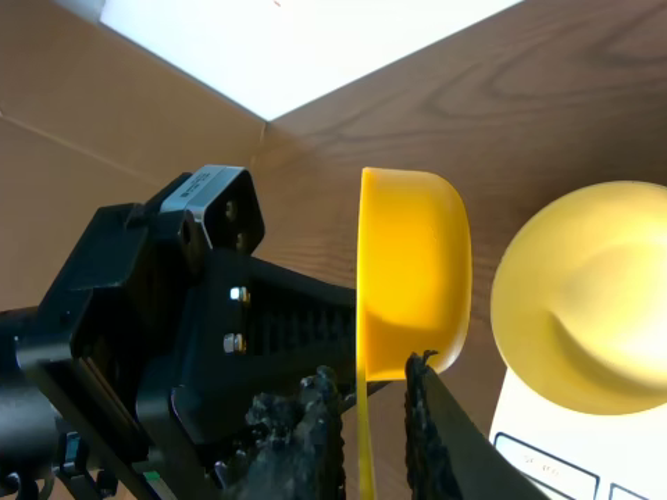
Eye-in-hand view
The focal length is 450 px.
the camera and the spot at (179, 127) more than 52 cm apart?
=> Yes
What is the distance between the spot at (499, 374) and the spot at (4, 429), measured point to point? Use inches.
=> Approx. 11.7 in
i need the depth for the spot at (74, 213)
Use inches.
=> Approx. 31.7 in
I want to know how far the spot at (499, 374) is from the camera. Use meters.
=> Approx. 0.331 m
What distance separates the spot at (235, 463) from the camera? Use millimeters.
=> Approx. 138 mm
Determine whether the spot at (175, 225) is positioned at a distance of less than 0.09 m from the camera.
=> No
